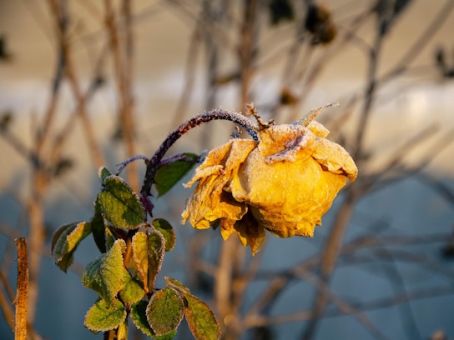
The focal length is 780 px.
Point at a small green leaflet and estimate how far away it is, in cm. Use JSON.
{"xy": [106, 272], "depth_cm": 28.7}
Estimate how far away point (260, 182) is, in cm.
29.1
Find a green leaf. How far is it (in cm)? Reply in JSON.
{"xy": [154, 256], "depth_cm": 30.1}
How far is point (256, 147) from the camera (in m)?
0.305
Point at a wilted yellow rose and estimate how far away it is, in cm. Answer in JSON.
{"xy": [269, 184], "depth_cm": 29.1}
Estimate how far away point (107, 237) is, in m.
0.313
